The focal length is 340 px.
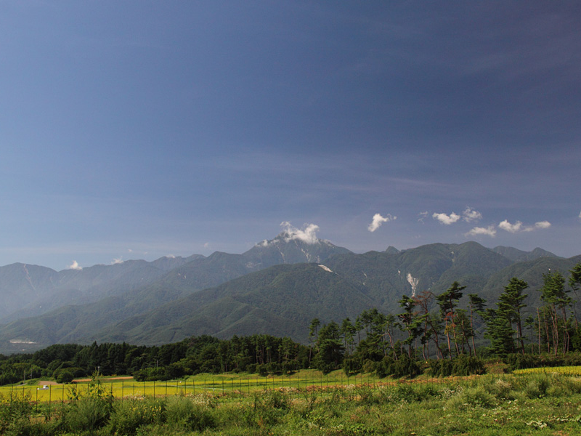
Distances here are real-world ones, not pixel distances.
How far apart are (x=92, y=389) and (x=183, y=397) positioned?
510 centimetres

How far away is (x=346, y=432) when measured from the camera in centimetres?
1520

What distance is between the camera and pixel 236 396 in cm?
3028

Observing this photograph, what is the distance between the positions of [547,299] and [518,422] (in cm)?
5822

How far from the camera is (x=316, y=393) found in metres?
29.5

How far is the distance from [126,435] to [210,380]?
49.6 m

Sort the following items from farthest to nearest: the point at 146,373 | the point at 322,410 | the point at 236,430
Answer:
the point at 146,373 > the point at 322,410 > the point at 236,430

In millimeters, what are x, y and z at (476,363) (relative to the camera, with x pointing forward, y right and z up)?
(40185, 22252, -17531)

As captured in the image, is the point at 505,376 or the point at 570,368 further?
the point at 570,368

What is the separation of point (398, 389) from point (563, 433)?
12733 millimetres

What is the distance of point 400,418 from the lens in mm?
17346

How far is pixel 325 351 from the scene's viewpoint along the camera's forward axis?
2784 inches

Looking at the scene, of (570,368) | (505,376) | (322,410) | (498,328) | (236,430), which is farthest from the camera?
(498,328)

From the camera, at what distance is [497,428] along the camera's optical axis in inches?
563

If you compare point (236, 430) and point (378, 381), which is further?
point (378, 381)

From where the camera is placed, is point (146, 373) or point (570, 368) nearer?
point (570, 368)

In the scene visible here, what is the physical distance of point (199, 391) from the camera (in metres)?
38.2

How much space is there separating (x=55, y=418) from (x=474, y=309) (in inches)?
2402

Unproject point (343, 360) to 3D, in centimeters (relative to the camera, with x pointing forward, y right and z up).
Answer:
(6481, 1018, -2750)

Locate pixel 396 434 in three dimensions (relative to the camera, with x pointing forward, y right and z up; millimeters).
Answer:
(14410, 4542, -9334)

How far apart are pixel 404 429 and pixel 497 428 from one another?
12.7 feet

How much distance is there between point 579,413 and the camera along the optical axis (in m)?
15.9

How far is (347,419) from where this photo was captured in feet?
59.4
